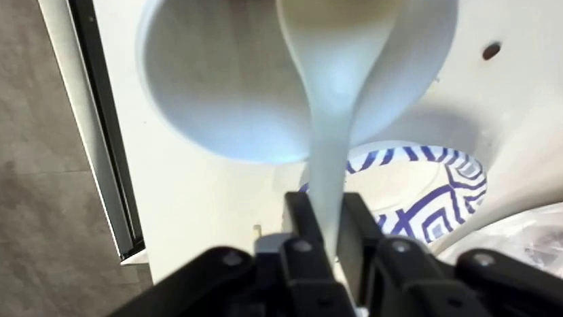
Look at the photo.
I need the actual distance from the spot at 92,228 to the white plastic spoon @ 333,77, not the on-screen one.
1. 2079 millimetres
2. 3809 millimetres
1.

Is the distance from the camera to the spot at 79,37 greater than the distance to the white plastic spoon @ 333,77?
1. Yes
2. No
1.

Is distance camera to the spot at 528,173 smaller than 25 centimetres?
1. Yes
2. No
2.

